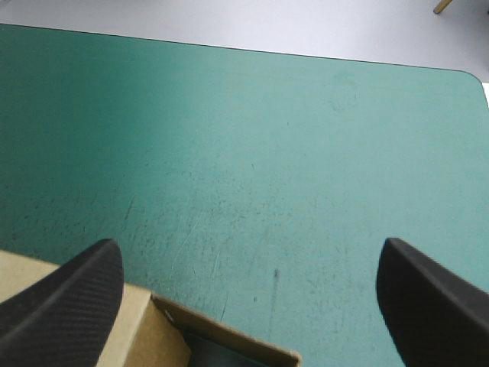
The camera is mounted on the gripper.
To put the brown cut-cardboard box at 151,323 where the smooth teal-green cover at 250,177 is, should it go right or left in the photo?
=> Right.
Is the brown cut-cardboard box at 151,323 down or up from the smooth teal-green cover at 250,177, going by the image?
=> Down.
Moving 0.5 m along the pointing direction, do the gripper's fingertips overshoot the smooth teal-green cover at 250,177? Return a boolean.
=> True
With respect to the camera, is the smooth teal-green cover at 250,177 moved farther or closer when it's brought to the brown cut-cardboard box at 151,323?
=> Closer.
